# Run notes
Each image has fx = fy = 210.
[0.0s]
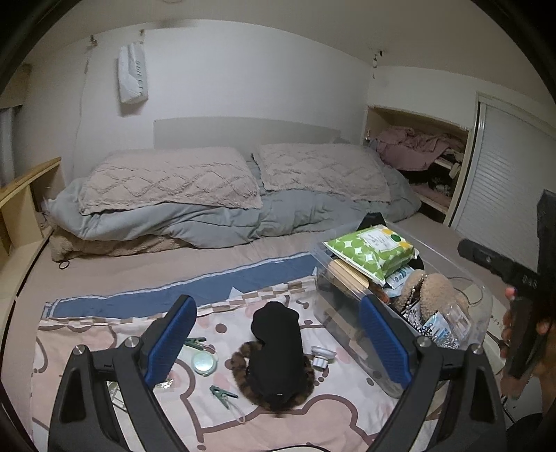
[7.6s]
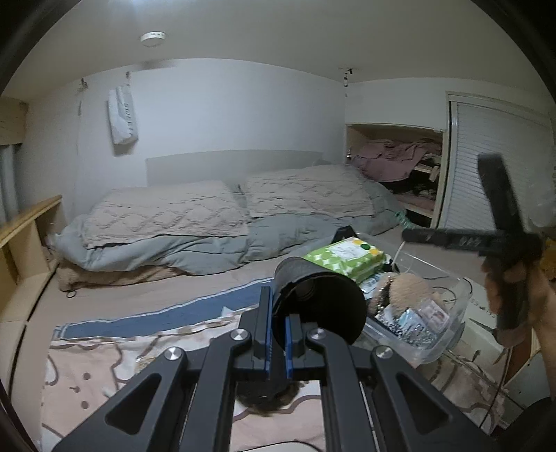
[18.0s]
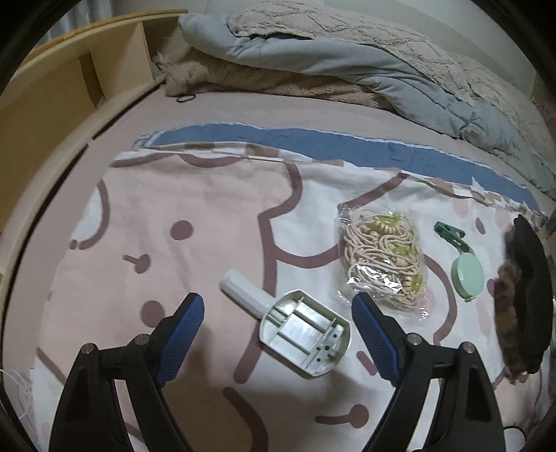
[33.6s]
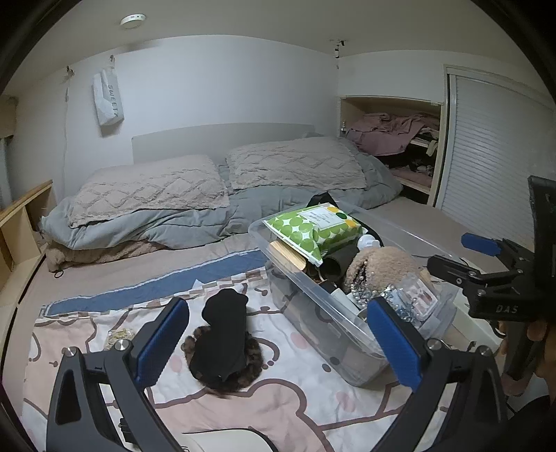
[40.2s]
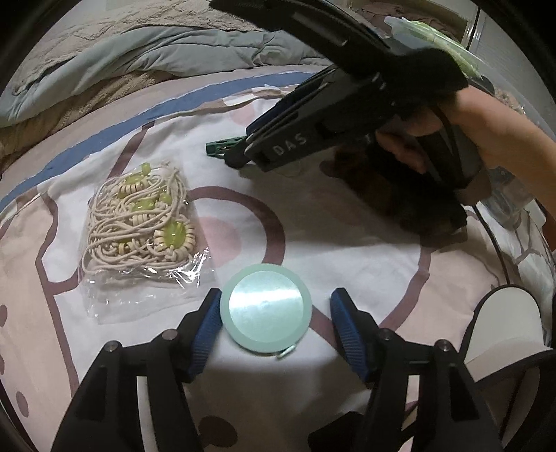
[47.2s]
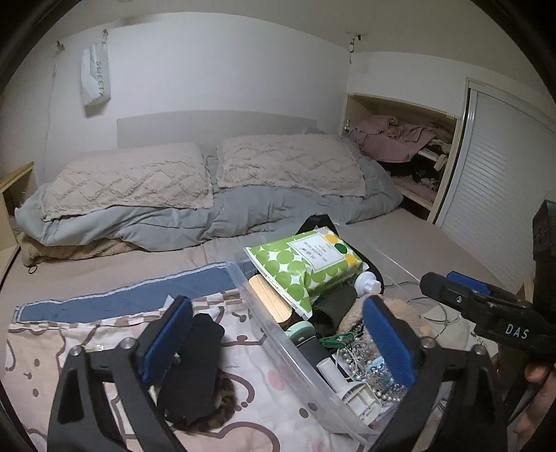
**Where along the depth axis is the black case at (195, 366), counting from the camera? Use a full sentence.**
Looking through the camera, the black case at (195, 366) is about 30.0 cm away.

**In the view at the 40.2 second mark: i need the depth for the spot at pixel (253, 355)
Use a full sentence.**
In camera coordinates, the spot at pixel (253, 355) has a depth of 10.2 cm.

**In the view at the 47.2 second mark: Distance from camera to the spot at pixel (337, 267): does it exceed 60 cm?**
No

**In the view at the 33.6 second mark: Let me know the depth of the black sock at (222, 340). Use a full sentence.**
From where the picture was taken, the black sock at (222, 340) is about 35.0 cm away.

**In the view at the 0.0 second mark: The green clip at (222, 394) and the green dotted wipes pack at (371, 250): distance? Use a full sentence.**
The direct distance between the green clip at (222, 394) and the green dotted wipes pack at (371, 250) works out to 37.9 cm.

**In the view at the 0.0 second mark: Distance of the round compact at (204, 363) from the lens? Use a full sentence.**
The estimated depth of the round compact at (204, 363) from the camera is 34.1 cm.

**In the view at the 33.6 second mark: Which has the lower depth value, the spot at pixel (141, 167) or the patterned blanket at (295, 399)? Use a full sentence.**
Depth-wise, of the spot at pixel (141, 167) and the patterned blanket at (295, 399), the nearer is the patterned blanket at (295, 399).

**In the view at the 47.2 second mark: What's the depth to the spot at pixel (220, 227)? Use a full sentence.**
The depth of the spot at pixel (220, 227) is 70.3 cm.

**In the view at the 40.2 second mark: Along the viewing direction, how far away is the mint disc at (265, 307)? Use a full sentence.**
As far as I can tell, the mint disc at (265, 307) is 10.6 cm from the camera.

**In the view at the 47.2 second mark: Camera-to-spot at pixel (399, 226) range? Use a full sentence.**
Measured from the camera, the spot at pixel (399, 226) is 90.1 cm away.

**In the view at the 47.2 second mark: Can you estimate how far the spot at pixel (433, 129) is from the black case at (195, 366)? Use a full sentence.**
The vector from the black case at (195, 366) to the spot at pixel (433, 129) has a length of 147.6 cm.

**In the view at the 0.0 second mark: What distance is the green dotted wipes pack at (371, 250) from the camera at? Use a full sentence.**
In camera coordinates, the green dotted wipes pack at (371, 250) has a depth of 36.5 cm.

